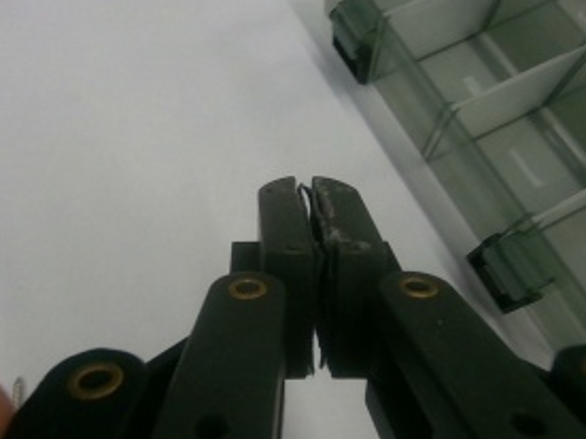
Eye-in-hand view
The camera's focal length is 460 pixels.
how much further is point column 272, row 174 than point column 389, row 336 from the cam ~13.6 cm
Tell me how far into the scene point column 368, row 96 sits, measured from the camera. ~21.8 cm
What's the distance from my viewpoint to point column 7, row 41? ~23.6 cm
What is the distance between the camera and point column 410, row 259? ~19.3 cm
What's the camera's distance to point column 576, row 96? ~19.8 cm
